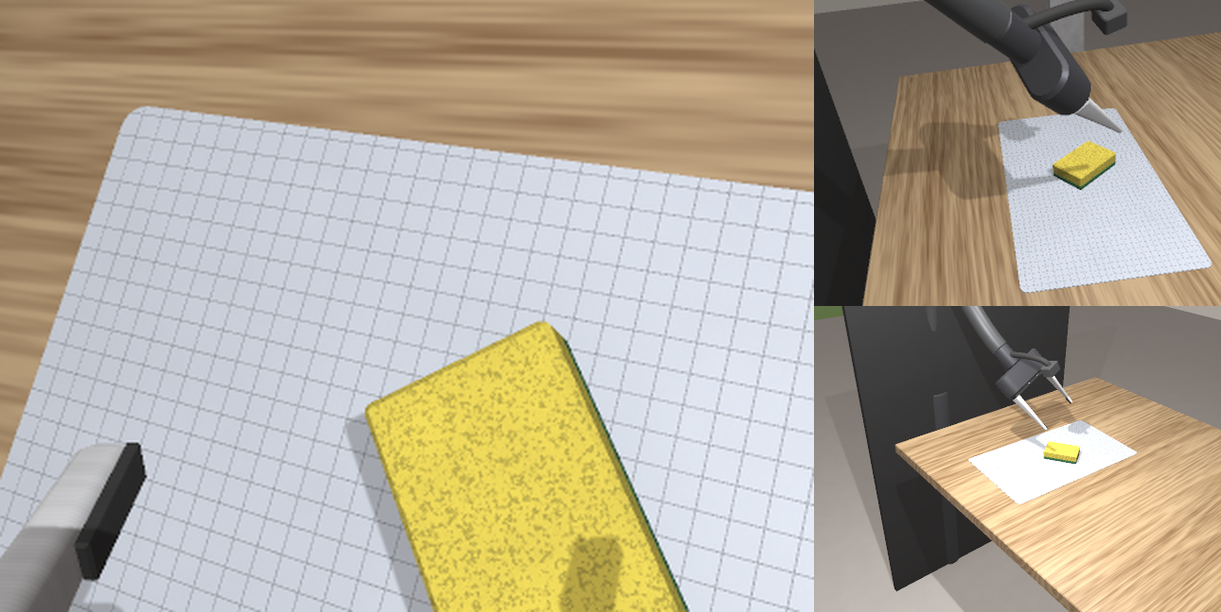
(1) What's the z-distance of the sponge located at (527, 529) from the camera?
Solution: 9.1 inches
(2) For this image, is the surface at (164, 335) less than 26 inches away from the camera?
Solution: Yes
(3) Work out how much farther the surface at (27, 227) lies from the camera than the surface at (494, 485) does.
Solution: 4.7 inches
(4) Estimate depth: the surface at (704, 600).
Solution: 9.2 inches
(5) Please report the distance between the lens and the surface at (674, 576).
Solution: 9.4 inches
